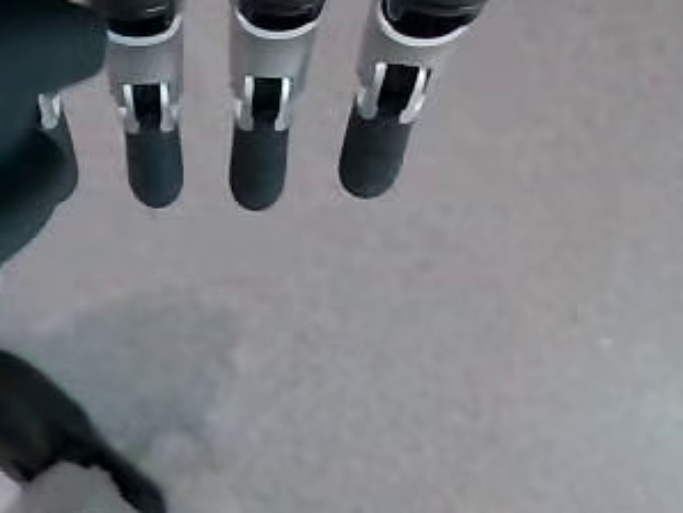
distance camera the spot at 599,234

about 59.6 cm

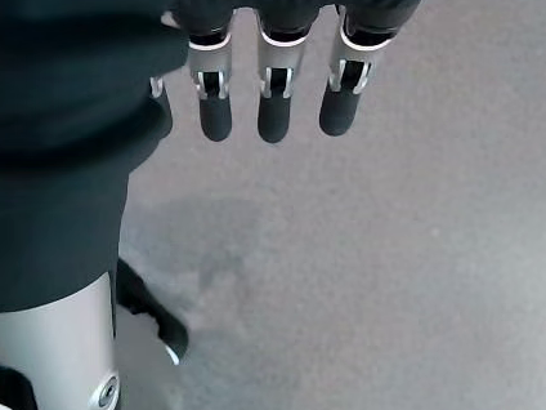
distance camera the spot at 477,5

about 60.8 cm

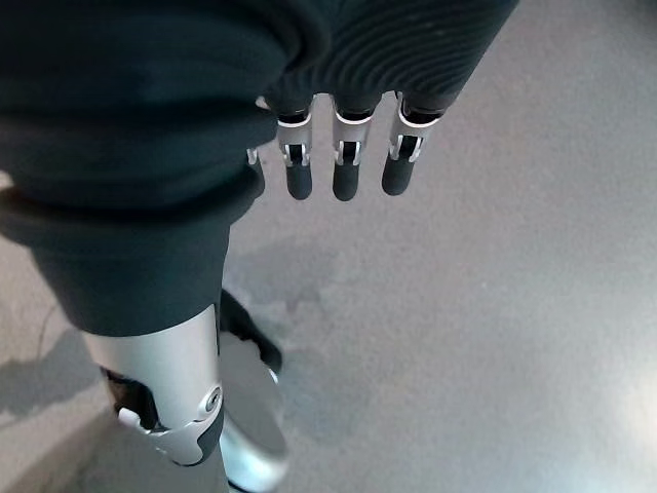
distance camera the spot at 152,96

about 4.8 cm

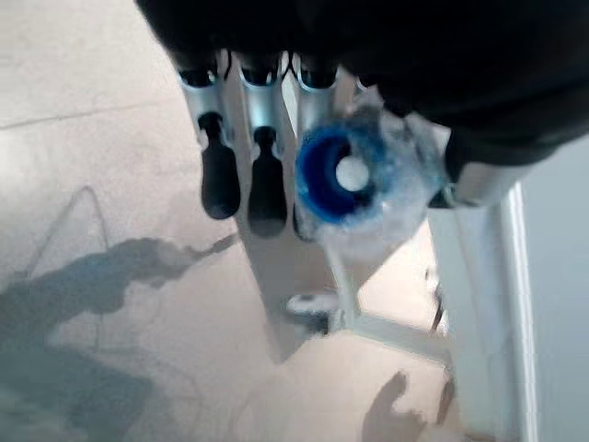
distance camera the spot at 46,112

about 43.7 cm

